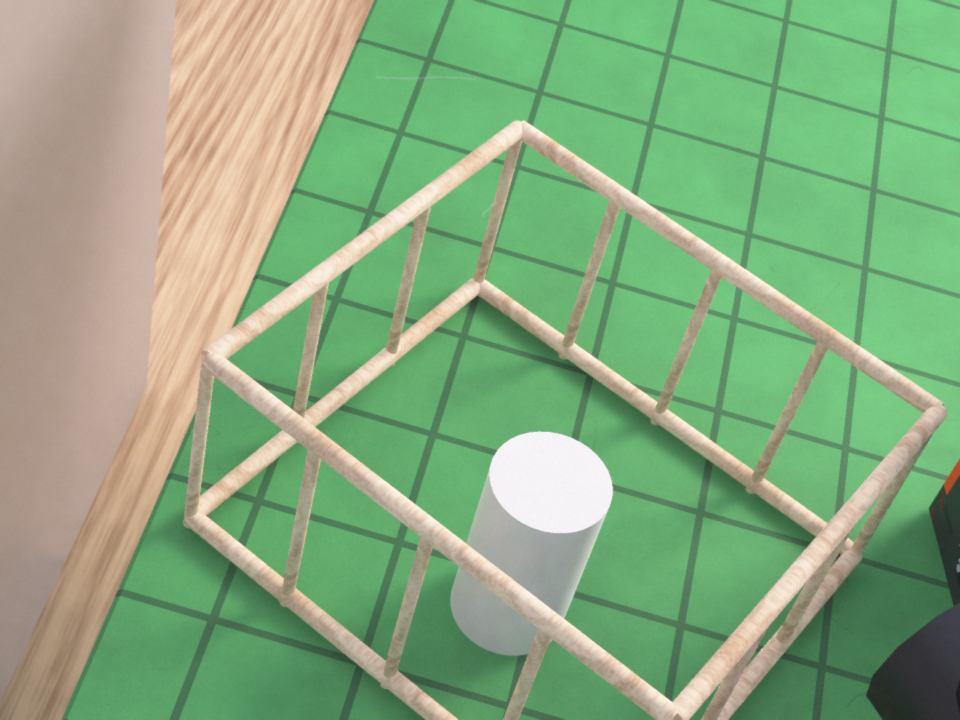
* **the cylinder located at (532, 534) depth value:** 24 in
* **spatial distance the cylinder located at (532, 534) to the surface at (901, 657):** 6 in
* **the surface at (948, 654) depth:** 19 in
* **closest to lens, the surface at (688, 338) or the surface at (901, 657):** the surface at (901, 657)
* **lens-to-surface at (578, 517) distance:** 24 in
* **the surface at (612, 217) depth:** 27 in
